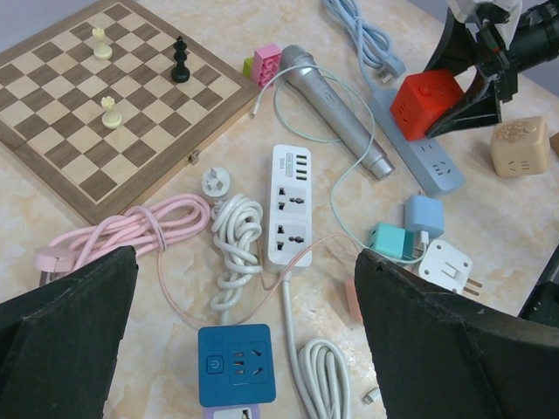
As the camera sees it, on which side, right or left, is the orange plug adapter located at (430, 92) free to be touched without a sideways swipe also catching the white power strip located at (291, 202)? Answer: right
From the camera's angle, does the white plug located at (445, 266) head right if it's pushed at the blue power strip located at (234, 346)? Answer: no
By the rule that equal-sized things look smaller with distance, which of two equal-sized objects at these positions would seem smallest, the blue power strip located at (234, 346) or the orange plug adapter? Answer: the orange plug adapter
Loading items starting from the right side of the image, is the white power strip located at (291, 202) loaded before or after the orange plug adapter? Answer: after
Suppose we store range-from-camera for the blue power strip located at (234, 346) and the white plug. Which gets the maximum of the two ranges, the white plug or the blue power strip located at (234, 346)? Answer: the white plug
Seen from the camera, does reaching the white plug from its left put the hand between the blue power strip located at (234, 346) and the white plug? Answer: yes
